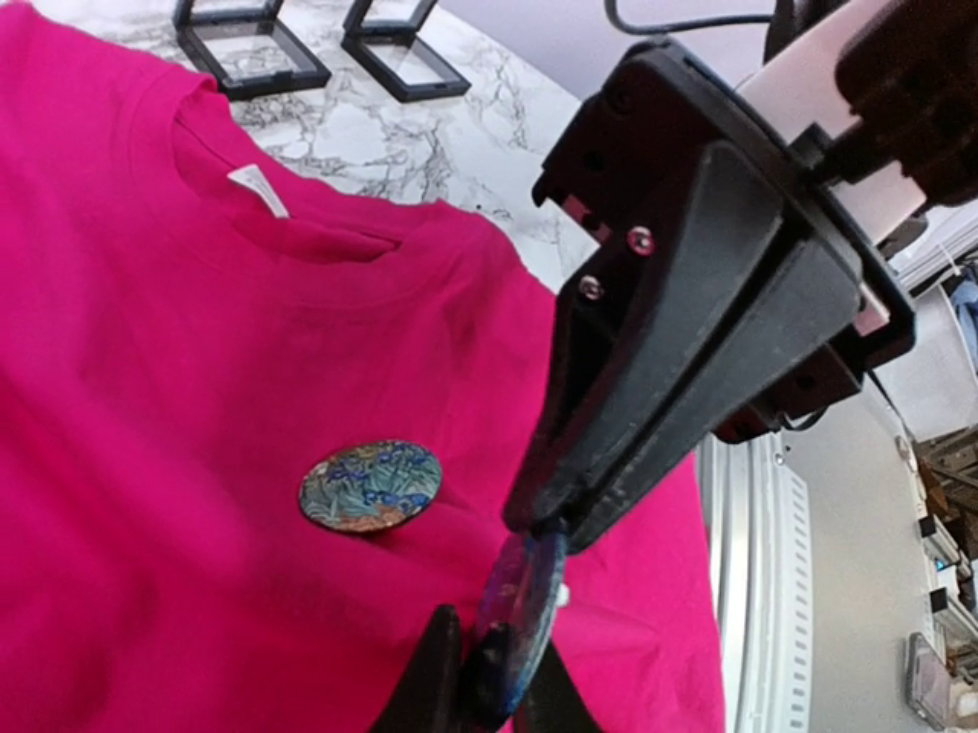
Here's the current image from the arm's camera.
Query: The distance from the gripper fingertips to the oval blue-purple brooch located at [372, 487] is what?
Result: ~6.6 cm.
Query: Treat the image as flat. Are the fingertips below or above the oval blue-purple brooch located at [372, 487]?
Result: Below.
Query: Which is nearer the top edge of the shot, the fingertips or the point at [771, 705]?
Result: The fingertips.
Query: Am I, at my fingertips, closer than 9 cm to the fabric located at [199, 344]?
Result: Nope.
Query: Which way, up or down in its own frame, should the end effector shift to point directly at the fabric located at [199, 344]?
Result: Up.
